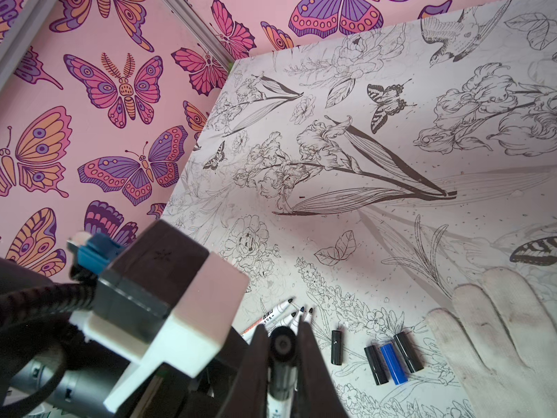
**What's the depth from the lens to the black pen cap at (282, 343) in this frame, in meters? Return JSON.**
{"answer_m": 0.08}

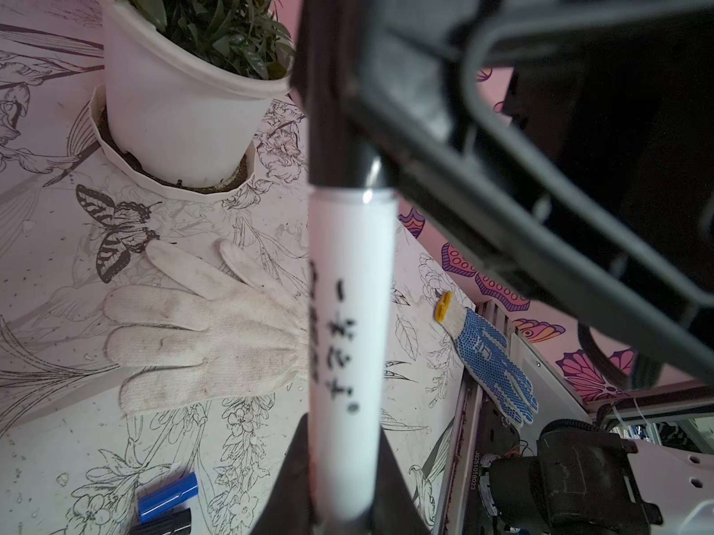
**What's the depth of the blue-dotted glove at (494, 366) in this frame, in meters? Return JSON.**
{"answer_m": 0.47}

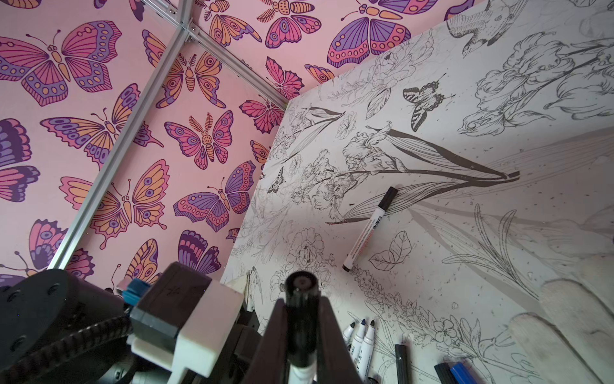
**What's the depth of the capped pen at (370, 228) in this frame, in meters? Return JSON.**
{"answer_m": 0.33}

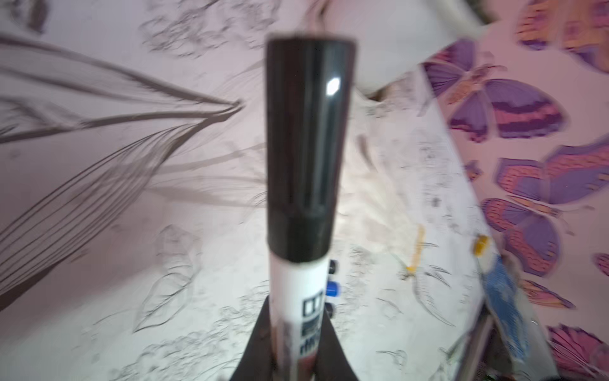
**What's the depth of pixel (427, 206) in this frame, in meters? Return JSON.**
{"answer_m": 0.37}

